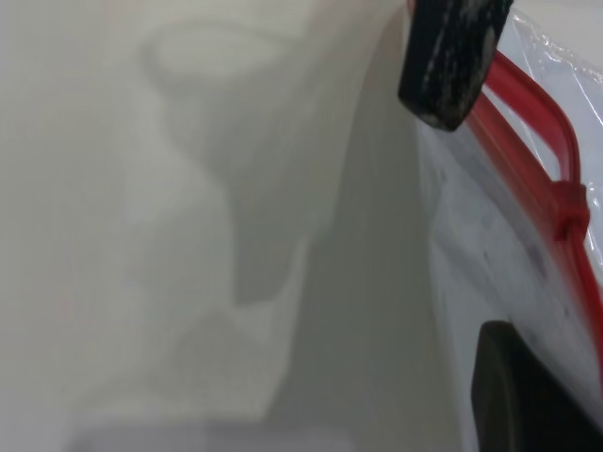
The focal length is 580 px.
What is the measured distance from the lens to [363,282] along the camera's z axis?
236mm

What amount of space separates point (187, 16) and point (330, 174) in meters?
0.099

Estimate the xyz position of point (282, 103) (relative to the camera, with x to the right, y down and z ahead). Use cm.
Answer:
(-1.2, -5.9, 26.0)

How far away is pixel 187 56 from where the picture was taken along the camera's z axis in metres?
0.259

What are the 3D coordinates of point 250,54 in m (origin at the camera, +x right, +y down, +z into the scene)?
(-0.026, -0.082, 0.266)

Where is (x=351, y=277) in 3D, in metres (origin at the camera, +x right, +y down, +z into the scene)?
(0.018, 0.018, 0.236)

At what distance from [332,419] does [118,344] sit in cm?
8.3

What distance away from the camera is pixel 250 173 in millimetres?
245

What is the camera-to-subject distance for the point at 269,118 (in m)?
0.256

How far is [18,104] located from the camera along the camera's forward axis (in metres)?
0.234

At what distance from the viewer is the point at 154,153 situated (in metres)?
0.239

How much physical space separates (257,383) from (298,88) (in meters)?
0.133

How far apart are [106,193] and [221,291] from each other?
60mm

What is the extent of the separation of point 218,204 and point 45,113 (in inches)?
3.07

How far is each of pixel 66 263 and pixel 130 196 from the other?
0.035 meters

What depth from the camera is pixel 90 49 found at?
9.82 inches

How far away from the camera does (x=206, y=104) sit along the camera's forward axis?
252 millimetres

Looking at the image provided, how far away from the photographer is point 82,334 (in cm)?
21.0
